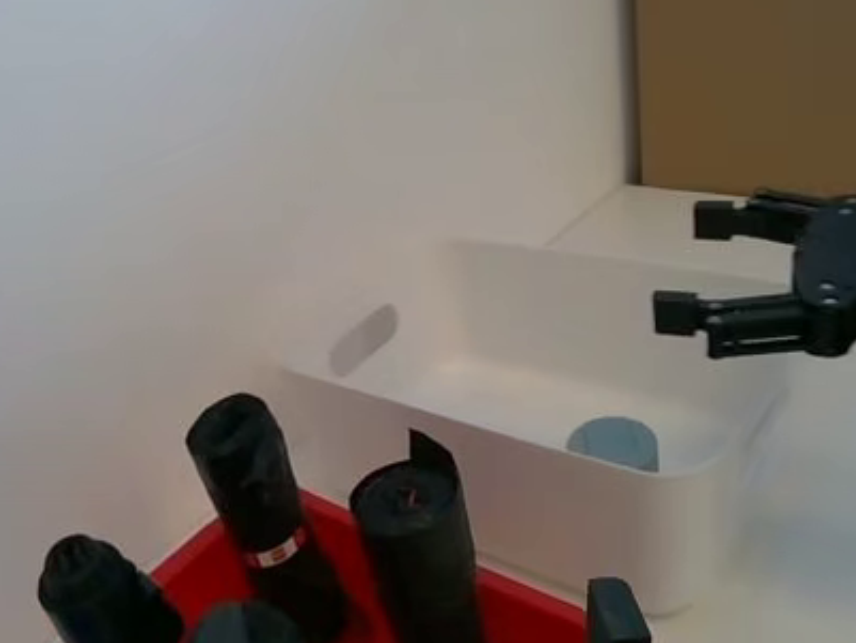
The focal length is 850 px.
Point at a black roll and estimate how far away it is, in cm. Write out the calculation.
Location: (408, 509)
Endpoints: (386, 614), (475, 592)
Apparent span = sqrt((475 - 386)^2 + (614 - 592)^2) = 92 px
Real span ≈ 3.8 cm
Distance from the camera = focal length * real span / apparent span = 850 * 3.8 / 92 = 35.1 cm
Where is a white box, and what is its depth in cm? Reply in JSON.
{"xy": [498, 344], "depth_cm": 66.8}
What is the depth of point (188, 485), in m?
0.59
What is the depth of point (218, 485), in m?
0.40
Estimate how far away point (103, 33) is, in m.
0.48
